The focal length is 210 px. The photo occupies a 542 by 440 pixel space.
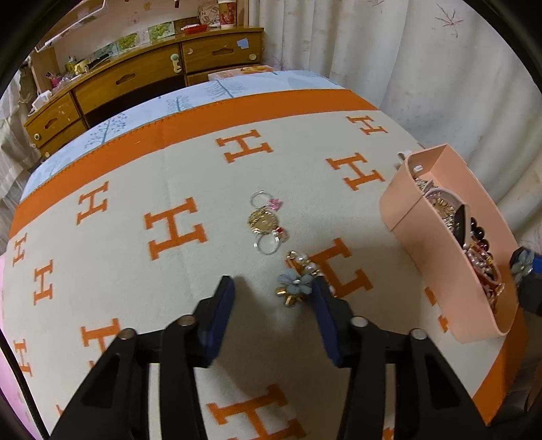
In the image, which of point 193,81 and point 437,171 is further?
point 193,81

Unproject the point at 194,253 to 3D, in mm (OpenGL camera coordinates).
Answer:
(-52, -16, -138)

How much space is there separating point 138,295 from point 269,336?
94 millimetres

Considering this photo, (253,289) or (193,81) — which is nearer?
(253,289)

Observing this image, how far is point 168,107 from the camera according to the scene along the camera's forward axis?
251mm

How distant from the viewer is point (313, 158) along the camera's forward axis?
0.628 ft

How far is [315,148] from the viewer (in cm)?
20.0

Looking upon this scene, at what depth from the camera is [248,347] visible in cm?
10.9

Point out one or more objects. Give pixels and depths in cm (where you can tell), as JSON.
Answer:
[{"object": "peach box", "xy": [440, 270], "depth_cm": 11.3}, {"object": "blanket", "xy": [169, 270], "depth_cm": 13.0}, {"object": "curtain", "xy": [423, 67]}]

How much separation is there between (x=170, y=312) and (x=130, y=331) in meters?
0.05

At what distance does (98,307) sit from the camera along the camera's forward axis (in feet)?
0.36

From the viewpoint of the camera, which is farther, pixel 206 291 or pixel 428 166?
pixel 428 166

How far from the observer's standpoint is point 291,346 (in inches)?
4.34

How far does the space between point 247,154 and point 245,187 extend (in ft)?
0.14

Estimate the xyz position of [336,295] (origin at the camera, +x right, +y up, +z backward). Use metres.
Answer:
(0.043, -0.043, -0.127)

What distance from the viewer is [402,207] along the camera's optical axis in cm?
13.3

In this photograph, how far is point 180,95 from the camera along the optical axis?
0.900 ft

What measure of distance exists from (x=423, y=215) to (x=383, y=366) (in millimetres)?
111
